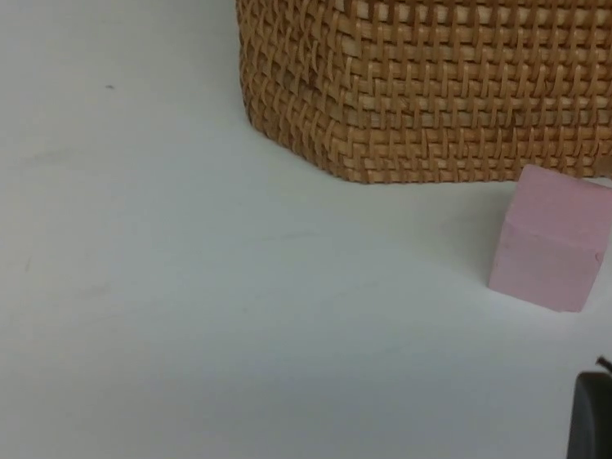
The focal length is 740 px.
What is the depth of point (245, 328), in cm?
24.7
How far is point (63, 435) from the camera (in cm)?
21.4
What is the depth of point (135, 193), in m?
0.286
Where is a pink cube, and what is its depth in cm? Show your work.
Pixel: (552, 243)
Edge pixels: (535, 303), (572, 177)
Size in pixels = √((572 - 535)² + (303 - 177)²) = 131 px
True size ≈ 4.7 cm
Depth = focal length × true size / size in pixels = 740 × 4.7 / 131 = 26.5 cm
